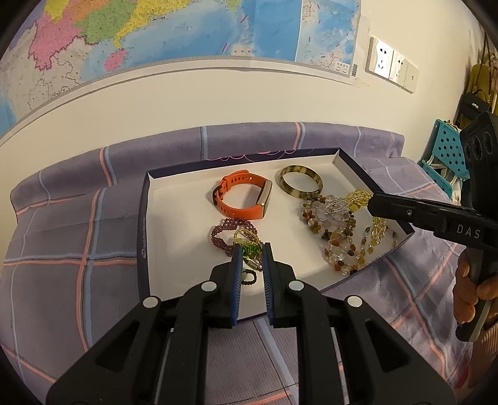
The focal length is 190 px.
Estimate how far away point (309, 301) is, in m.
0.067
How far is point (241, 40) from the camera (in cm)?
20.4
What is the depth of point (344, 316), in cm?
6.2
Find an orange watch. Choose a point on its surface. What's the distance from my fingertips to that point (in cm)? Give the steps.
Where the fingertips would meet: at (250, 250), depth ≈ 13.1 cm
Orange watch: at (242, 176), depth ≈ 23.7 cm
Ahead = object depth - fingertip depth = 23.7 - 13.1 = 10.6 cm
Right of the fingertips ≈ -0.9 cm
Down from the fingertips ≈ -6.5 cm
Straight-line distance = sqrt(ahead^2 + right^2 + down^2) = sqrt(10.6^2 + (-0.9)^2 + (-6.5)^2) = 12.5 cm
